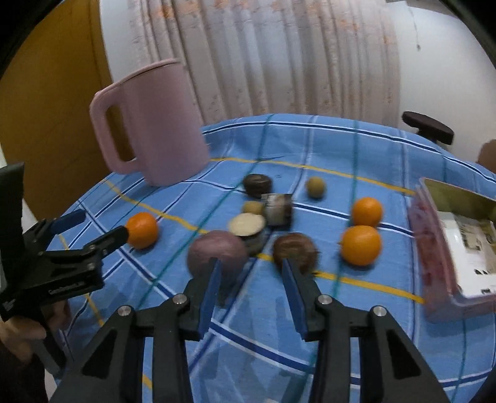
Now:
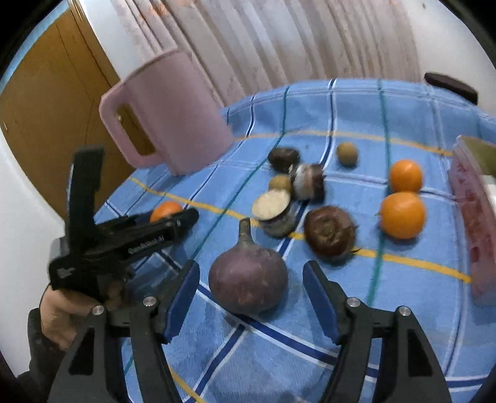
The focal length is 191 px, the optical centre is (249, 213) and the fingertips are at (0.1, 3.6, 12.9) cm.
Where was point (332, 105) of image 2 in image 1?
[308, 140]
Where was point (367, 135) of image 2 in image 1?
[336, 171]
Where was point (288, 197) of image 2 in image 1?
[263, 220]
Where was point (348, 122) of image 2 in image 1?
[321, 157]
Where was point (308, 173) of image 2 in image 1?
[280, 201]
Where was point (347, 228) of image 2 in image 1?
[311, 253]
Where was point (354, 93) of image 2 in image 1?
[331, 131]
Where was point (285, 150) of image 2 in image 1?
[260, 177]
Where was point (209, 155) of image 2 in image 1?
[186, 170]
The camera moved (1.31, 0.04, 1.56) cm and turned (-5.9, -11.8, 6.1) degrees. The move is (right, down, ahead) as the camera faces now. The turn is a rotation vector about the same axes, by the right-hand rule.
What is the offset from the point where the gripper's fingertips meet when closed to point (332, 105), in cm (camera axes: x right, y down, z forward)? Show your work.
Same point in image 1: (308, 140)
Lens distortion: too large to triangulate
Depth by eye ~ 22.5 cm
Right of the camera ~ 11.9 cm
Down from the camera ~ -15.6 cm
From the fingertips = (right, down, depth) - fingertips = (11.9, -15.6, 22.5) - (0.1, 3.6, 12.9) = (11.8, -19.2, 9.6) cm
Between the fingers? no
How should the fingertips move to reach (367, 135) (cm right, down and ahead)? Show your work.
Same point in image 1: (336, 171)
Lens distortion: too large to triangulate
Depth by eye ~ 19.7 cm
Right of the camera ~ 15.2 cm
Down from the camera ~ -10.2 cm
From the fingertips = (right, down, depth) - fingertips = (15.2, -10.2, 19.7) - (0.1, 3.6, 12.9) = (15.1, -13.8, 6.8) cm
Between the fingers? no
